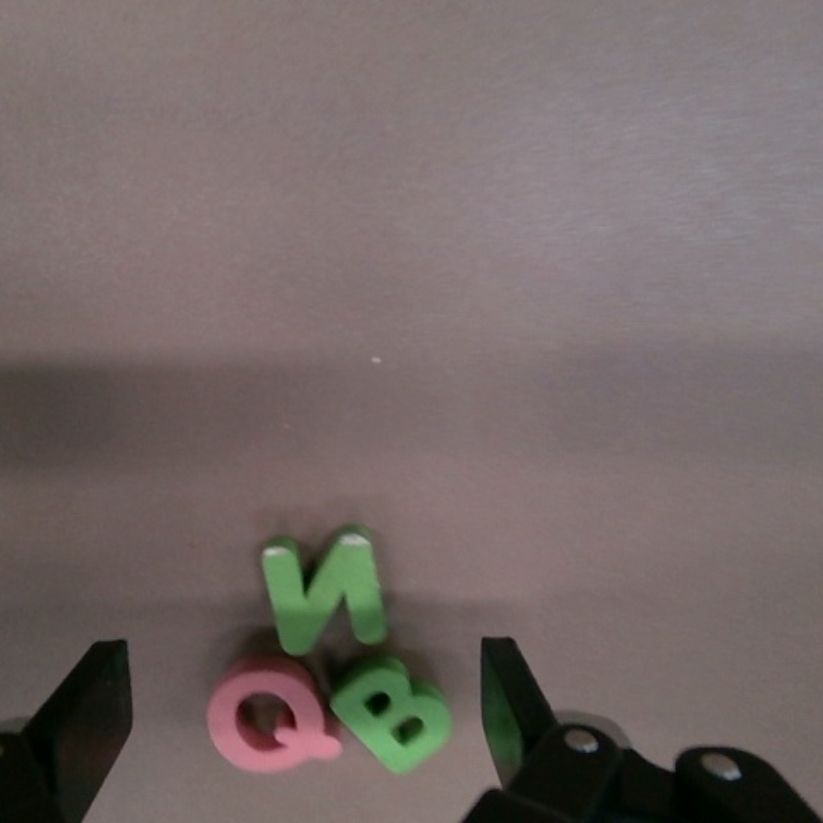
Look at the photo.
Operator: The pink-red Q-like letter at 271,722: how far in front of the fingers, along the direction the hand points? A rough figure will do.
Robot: 1 in
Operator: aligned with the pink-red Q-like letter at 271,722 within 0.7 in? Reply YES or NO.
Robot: NO
